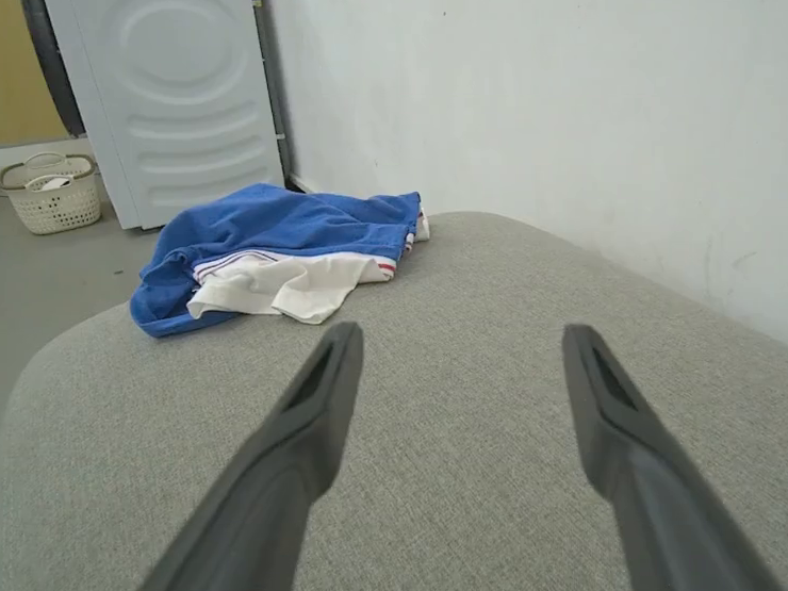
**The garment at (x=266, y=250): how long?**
22.4cm.

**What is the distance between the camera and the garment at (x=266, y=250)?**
45.6cm.

